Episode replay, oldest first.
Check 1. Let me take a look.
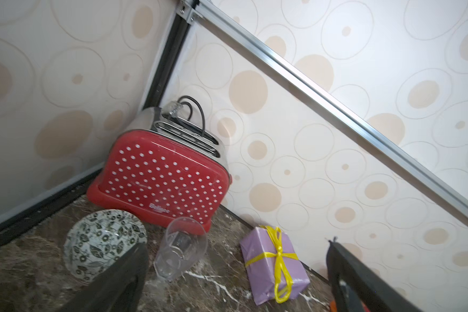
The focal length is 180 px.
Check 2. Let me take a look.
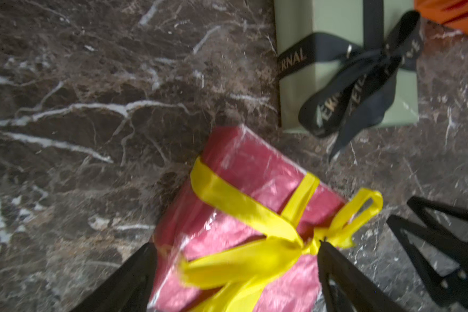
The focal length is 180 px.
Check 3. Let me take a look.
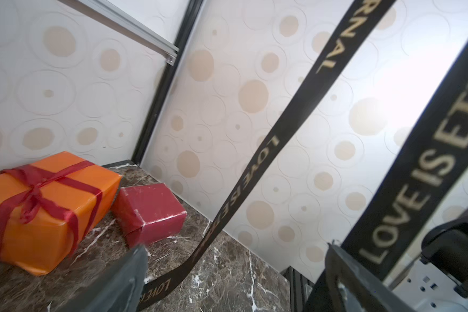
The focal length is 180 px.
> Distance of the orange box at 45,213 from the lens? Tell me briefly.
That's 0.287 meters.
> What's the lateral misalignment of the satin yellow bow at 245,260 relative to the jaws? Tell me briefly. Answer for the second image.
Looks like 0.007 meters to the right.
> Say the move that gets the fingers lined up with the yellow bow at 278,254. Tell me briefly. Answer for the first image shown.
Go 0.106 meters to the right and 0.324 meters down.
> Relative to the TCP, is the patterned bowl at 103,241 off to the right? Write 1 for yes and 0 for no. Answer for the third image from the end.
0
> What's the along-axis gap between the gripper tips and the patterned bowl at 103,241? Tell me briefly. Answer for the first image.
0.159 meters along the approach axis.
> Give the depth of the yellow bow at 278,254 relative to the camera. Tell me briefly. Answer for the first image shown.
Depth: 0.442 meters.
